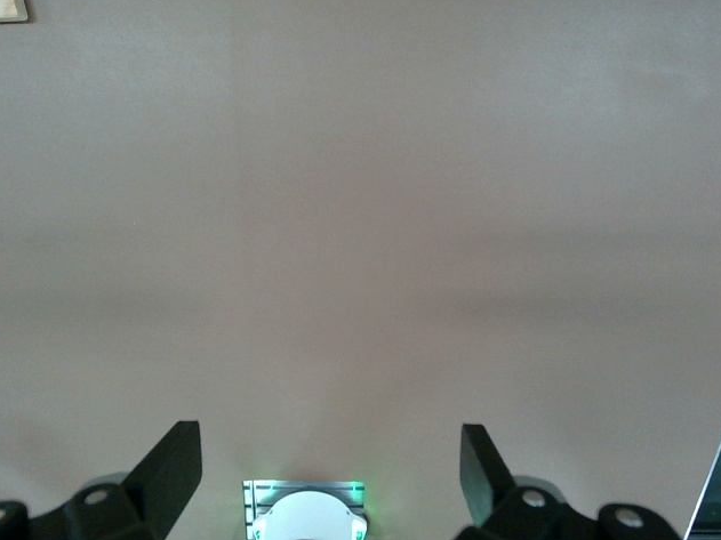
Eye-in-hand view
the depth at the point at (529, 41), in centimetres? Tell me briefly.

The z-distance from the camera to the point at (529, 41) is 51.0cm.

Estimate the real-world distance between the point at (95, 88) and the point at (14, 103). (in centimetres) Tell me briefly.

As the crow flies, the point at (95, 88) to the point at (14, 103) is 9.9cm.

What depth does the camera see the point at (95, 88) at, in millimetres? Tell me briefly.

The distance from the camera to the point at (95, 88) is 520mm.

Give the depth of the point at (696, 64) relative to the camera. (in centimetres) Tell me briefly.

The z-distance from the camera to the point at (696, 64) is 52.0cm.

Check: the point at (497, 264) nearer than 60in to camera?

yes

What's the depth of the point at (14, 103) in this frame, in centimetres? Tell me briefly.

The point at (14, 103) appears at a camera distance of 52.5cm.

